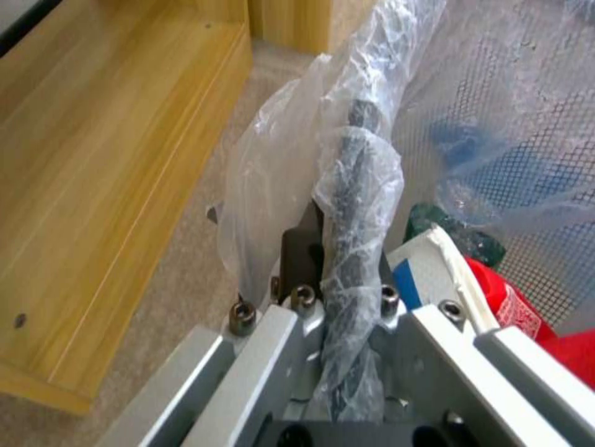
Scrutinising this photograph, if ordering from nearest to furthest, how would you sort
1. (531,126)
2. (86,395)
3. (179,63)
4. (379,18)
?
(379,18), (531,126), (86,395), (179,63)

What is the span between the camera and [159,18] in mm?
592

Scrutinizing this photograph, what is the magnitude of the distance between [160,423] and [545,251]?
226mm

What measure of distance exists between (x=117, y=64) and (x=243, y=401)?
606 mm

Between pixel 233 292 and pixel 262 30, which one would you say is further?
pixel 262 30

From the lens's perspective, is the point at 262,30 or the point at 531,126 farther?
the point at 262,30

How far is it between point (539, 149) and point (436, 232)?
0.081m

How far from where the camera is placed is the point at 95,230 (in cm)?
39.4

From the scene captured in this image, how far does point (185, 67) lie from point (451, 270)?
1.719ft

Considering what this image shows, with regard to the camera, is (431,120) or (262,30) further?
(262,30)

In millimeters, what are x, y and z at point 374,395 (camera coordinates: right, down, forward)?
(25, 40, 95)

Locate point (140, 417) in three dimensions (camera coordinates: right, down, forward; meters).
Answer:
(-0.033, 0.030, 0.064)

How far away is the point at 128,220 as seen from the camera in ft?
1.325

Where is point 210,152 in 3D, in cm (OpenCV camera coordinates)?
(-15.9, -10.2, 55.5)

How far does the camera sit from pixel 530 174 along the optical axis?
18.3 centimetres

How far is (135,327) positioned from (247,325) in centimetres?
40.4

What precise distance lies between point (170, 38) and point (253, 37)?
208mm

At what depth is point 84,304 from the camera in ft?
1.161

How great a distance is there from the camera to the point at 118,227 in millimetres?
398

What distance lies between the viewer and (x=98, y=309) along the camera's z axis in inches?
14.43

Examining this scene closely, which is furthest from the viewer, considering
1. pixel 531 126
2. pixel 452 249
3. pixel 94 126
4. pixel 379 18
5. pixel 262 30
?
pixel 262 30

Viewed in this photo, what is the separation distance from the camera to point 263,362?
0.075 meters

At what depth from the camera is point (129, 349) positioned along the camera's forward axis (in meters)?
0.413
